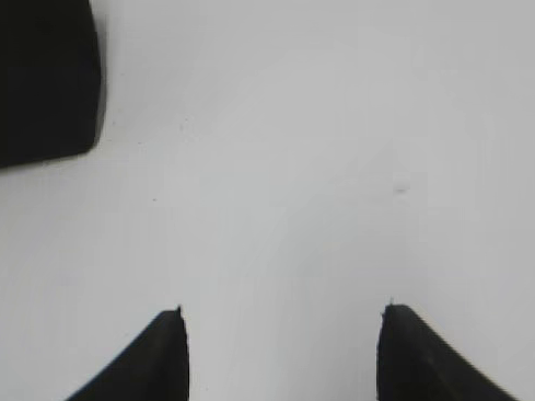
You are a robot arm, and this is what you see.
Query: if the hand moves 14 centimetres straight ahead, does it still fall short of the bag seen at x=14, y=79
True or false?
Result: true
Query: Quick one: lateral offset from the jaws to the bag seen at x=14, y=79? (Unit: centimetres)
Result: 16.3 centimetres to the left
Query: how about the bag seen at x=14, y=79, up or down from the tool axis in the gripper cam?
Result: up
